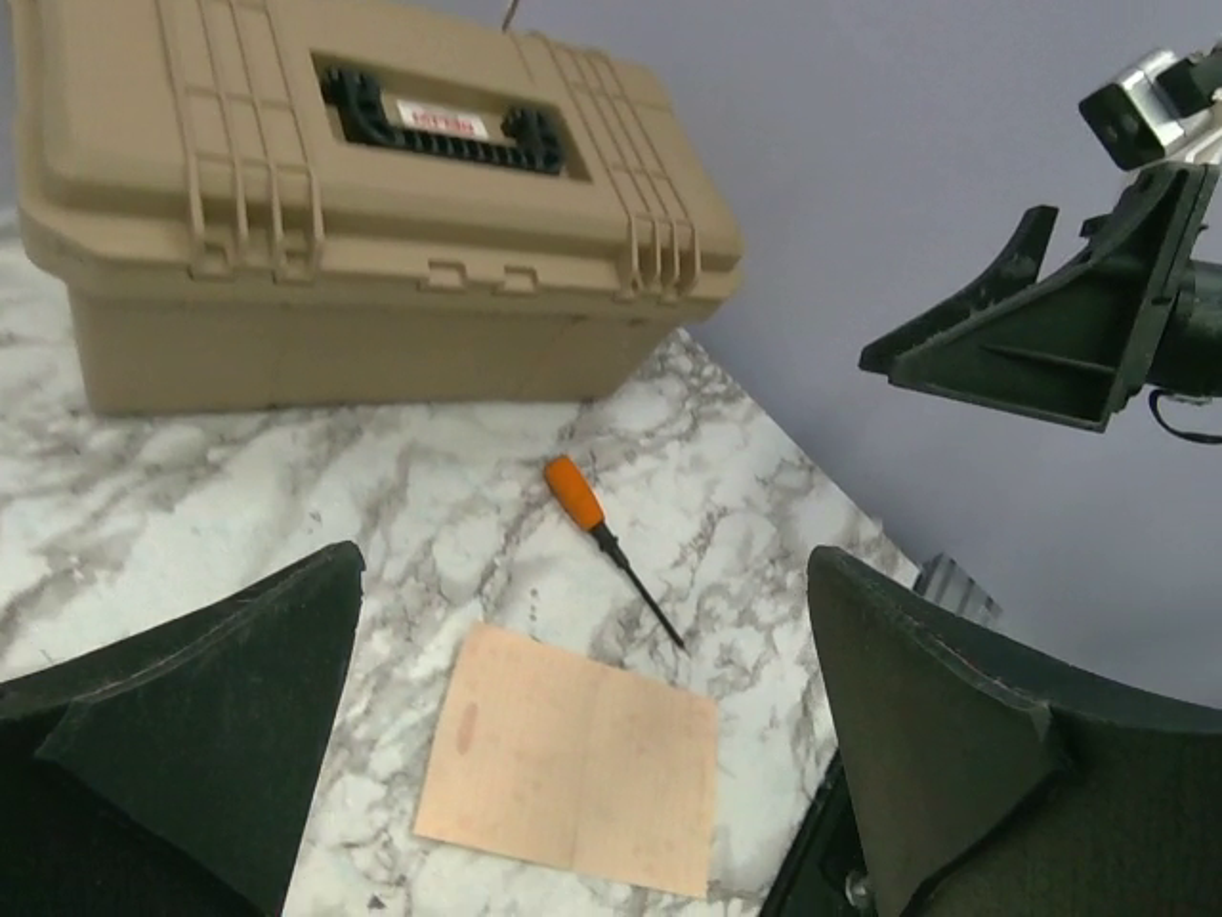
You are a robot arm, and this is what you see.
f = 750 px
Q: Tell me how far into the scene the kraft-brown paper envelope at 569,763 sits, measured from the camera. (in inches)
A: ~20.5 in.
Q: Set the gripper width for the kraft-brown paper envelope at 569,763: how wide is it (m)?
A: ~0.141 m.
